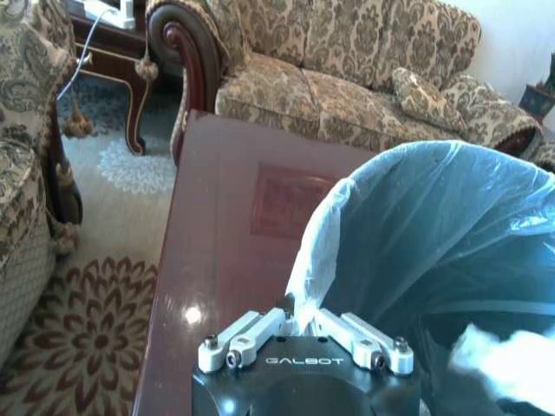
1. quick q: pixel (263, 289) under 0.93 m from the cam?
Yep.
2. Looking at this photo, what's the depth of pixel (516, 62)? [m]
It's 2.54 m away.
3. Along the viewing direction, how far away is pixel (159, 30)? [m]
About 1.22 m.
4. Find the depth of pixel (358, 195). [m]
0.19 m.
